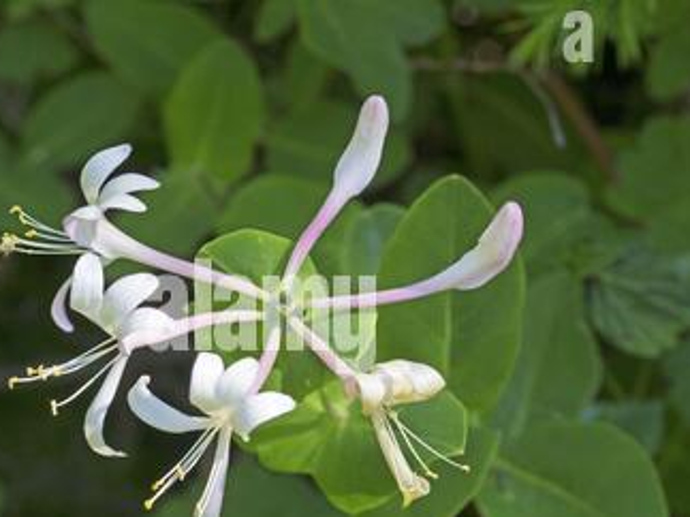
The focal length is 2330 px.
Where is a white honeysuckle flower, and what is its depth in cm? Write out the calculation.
Position in the image: (116, 325)
Edges: (90, 447), (120, 278)
Apparent span = sqrt((120 - 90)**2 + (447 - 278)**2) = 172 px
Physical span ~ 2.9 cm
Distance = focal length * physical span / apparent span = 2330 * 2.9 / 172 = 39.3 cm
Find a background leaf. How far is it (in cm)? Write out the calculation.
Position in the image: (573, 498)
Edges: (481, 490), (665, 509)
Apparent span = sqrt((665 - 481)**2 + (509 - 490)**2) = 185 px
Physical span ~ 3.8 cm
Distance = focal length * physical span / apparent span = 2330 * 3.8 / 185 = 47.9 cm
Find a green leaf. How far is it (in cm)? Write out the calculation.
Position in the image: (451, 315)
Edges: (430, 189), (475, 409)
Apparent span = sqrt((475 - 430)**2 + (409 - 189)**2) = 225 px
Physical span ~ 4.3 cm
Distance = focal length * physical span / apparent span = 2330 * 4.3 / 225 = 44.5 cm
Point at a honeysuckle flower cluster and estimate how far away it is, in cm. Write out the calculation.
Position in the image: (248, 374)
Edges: (1, 251), (505, 268)
Apparent span = sqrt((505 - 1)**2 + (268 - 251)**2) = 504 px
Physical span ~ 8.6 cm
Distance = focal length * physical span / apparent span = 2330 * 8.6 / 504 = 39.8 cm
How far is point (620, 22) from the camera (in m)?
0.502
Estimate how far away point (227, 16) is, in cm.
61.0
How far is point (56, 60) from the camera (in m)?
0.595
